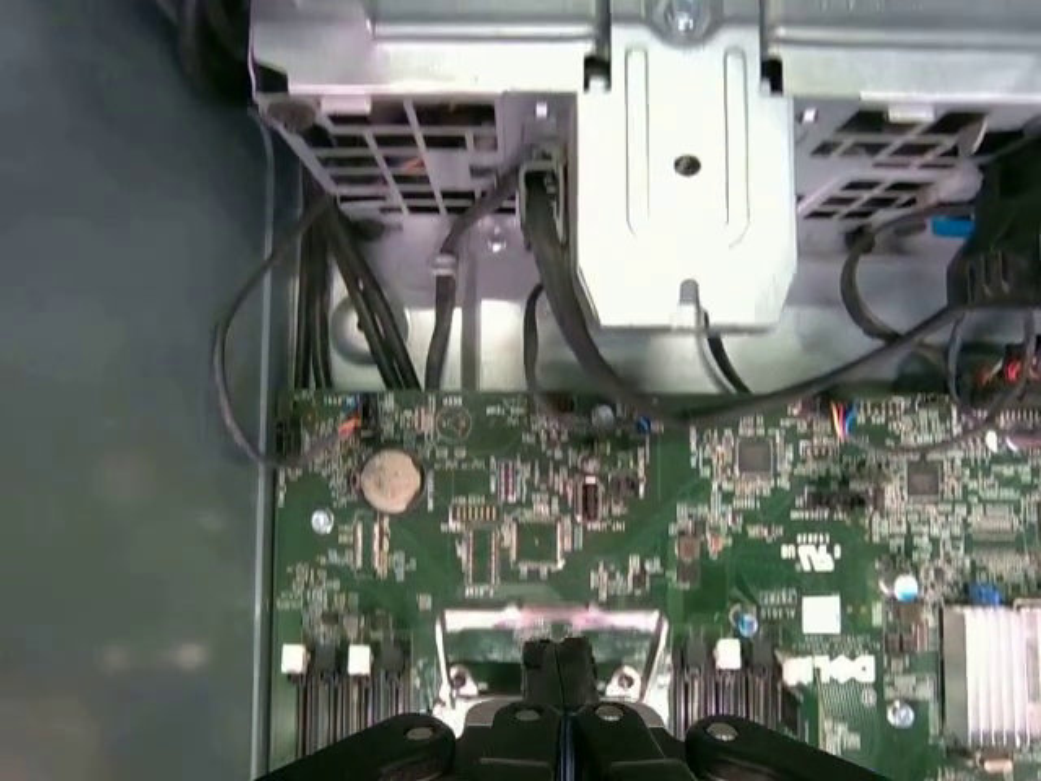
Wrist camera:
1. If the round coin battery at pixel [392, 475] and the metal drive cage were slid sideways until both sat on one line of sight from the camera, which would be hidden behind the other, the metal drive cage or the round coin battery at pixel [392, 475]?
The round coin battery.
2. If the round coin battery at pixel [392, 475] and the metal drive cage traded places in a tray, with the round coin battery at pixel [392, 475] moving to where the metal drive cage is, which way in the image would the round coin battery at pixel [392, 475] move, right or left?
Right.
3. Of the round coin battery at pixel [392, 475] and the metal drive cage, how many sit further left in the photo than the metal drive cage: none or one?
One.
